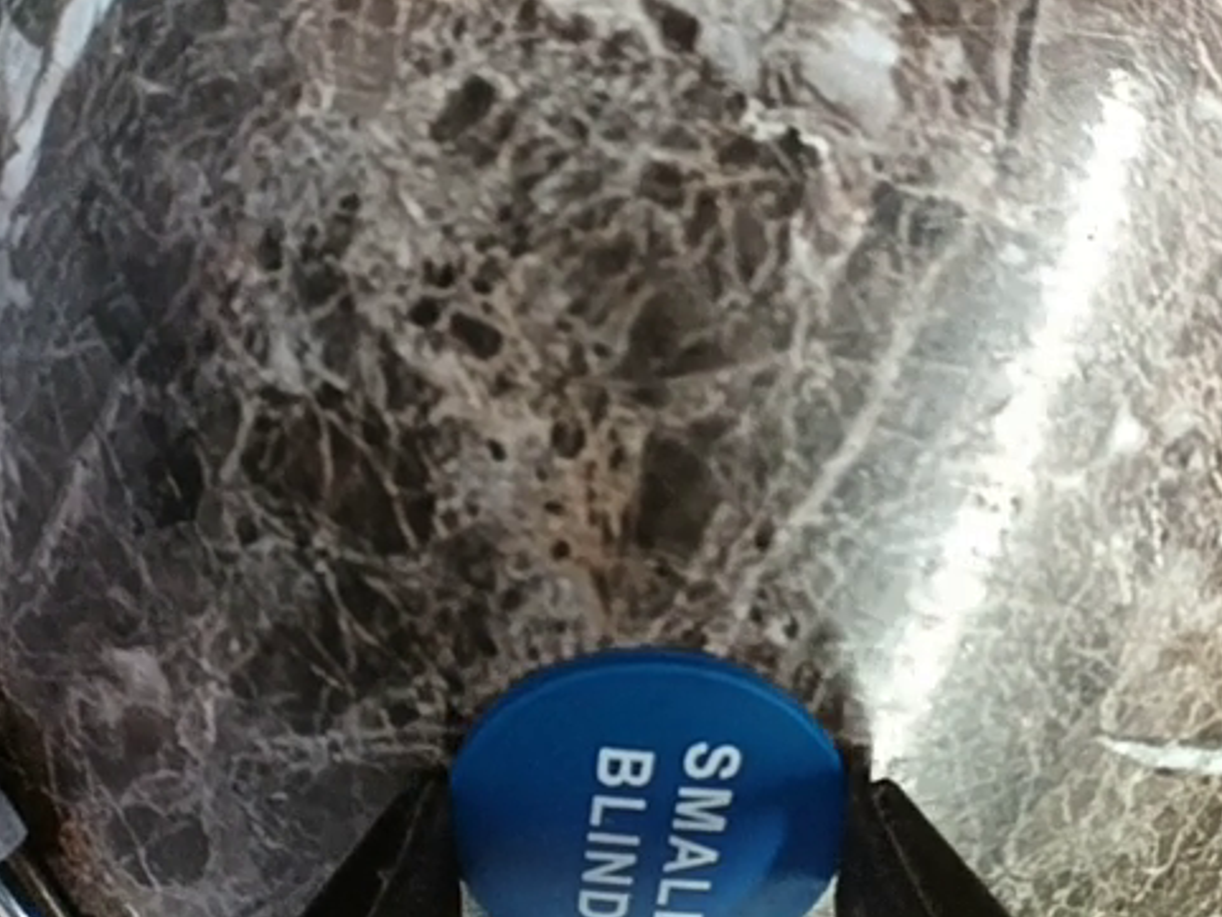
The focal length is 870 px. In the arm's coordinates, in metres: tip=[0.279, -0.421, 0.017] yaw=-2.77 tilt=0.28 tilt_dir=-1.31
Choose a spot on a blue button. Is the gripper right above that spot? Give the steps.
Blue button: at (646, 796)
Where the gripper would land: (649, 828)
Error right in the image ≈ -0.001 m
Error up in the image ≈ 0.006 m
Image right, in the arm's axes = (cos(yaw), sin(yaw)) = (cos(-2.77), sin(-2.77)) = (-0.932, -0.363)
Image up, in the arm's axes = (-sin(yaw), cos(yaw)) = (0.363, -0.932)
Move = error right × image right + error up × image up = -0.001 × (-0.932, -0.363) + 0.006 × (0.363, -0.932) = (0.003, -0.005) m
Target = tip + move = (0.279, -0.421) + (0.003, -0.005) = (0.282, -0.426) m
Distance to move = √(0.003² + (-0.005)²) = 0.006 m
Lined up (within 0.02 m)? 0.006 < 0.02, so yes
